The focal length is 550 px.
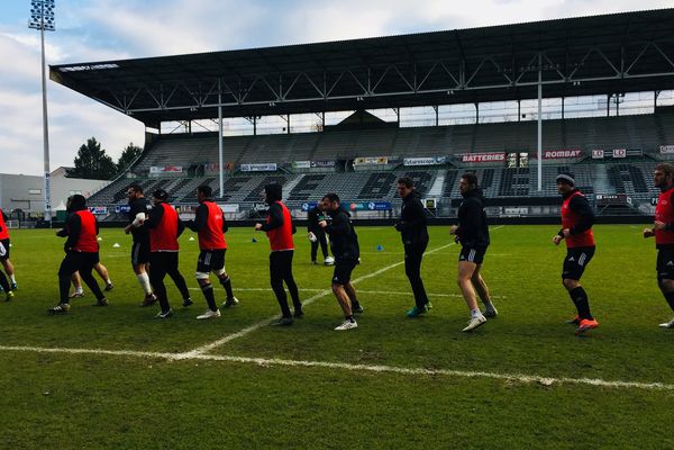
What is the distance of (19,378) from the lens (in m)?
5.18

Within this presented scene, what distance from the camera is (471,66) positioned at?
1702 inches

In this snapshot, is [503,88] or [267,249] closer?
[267,249]

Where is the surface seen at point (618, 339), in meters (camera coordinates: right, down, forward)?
(3.25, 1.32, 6.35)

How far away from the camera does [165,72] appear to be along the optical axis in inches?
1825

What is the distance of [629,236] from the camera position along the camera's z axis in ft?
77.6

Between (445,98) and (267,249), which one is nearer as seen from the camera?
(267,249)

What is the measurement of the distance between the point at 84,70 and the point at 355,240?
4568cm

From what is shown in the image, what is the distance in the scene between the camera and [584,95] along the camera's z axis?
49.7m

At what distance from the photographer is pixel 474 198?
7.12 meters

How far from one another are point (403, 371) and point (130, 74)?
47.8 meters

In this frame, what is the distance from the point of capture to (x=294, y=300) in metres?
7.64

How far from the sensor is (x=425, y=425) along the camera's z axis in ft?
12.9

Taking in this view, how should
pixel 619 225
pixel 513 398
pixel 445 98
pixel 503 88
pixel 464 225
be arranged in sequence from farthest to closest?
pixel 445 98 → pixel 503 88 → pixel 619 225 → pixel 464 225 → pixel 513 398

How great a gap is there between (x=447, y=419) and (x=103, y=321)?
565cm

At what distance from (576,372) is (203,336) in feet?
13.9

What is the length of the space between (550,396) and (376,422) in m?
1.54

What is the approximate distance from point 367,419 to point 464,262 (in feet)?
10.8

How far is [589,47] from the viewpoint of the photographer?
3847 centimetres

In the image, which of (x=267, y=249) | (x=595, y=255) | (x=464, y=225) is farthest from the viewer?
(x=267, y=249)

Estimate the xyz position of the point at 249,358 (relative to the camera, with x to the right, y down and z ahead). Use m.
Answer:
(-0.91, 1.40, 5.77)

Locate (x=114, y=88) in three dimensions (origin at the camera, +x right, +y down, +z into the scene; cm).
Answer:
(-2025, -1240, 4988)
